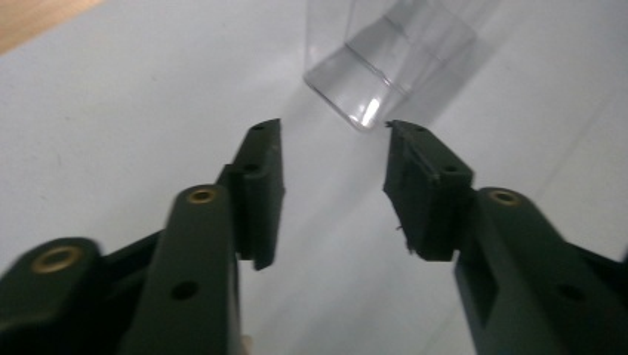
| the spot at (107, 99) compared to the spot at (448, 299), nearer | spot at (448, 299) |
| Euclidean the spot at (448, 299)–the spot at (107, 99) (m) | 0.231 |
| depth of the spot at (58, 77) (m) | 0.202 |
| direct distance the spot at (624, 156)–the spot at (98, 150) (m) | 0.322 |
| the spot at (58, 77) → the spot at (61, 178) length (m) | 0.071 |
